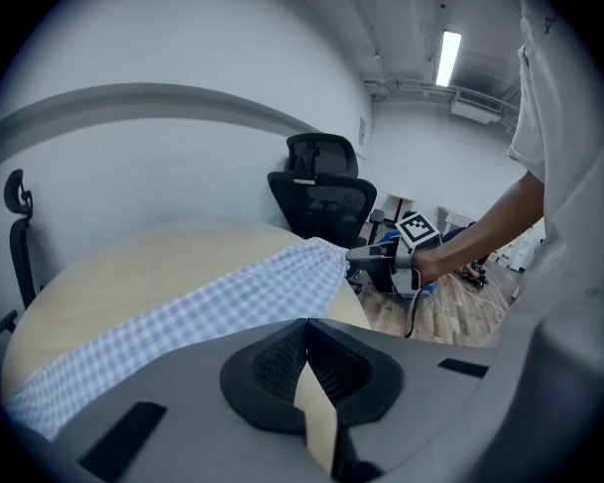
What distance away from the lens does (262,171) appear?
130.7cm

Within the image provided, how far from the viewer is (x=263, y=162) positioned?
128.0 cm

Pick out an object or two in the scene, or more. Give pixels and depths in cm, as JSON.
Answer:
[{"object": "pants", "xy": [216, 301], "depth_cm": 22.1}]

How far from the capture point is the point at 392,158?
2.939 m

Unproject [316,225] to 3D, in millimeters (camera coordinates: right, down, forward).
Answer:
(79, -85, 792)

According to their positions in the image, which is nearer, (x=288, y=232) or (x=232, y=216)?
(x=288, y=232)

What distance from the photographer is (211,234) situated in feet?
1.530

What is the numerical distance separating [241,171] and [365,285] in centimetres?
154.2

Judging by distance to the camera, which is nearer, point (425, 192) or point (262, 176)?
point (262, 176)

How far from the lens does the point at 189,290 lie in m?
0.234

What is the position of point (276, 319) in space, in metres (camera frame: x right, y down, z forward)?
(-0.038, 0.114, 0.202)

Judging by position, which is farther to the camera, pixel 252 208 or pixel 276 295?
pixel 252 208

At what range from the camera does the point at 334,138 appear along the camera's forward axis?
0.486 metres

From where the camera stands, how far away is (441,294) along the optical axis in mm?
1239

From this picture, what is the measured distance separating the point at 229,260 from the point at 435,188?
3.927m

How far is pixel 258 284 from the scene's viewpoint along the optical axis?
267mm

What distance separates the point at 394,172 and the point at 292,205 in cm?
344.8

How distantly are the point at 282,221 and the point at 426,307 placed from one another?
5.813 ft
